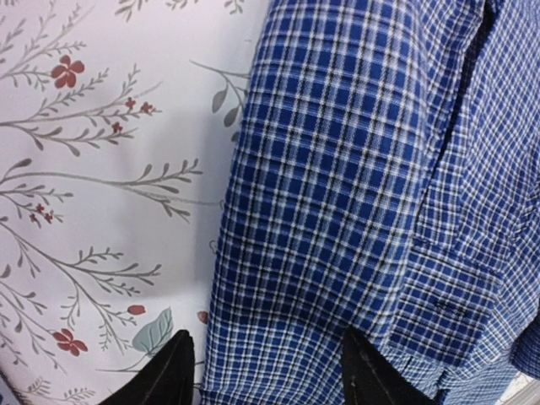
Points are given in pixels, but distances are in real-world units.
As the crow flies, point (36,346) to point (135,13) is 17.0 cm.
The z-distance from the camera to point (67,238) is 10.0 cm.
Relative to the camera, point (135,13) sits at a depth of 8.5 cm.
The estimated depth of point (36,346) from the camera is 10.7 cm.
Along the camera's viewing axis, point (384,174) is 8.1 cm out.
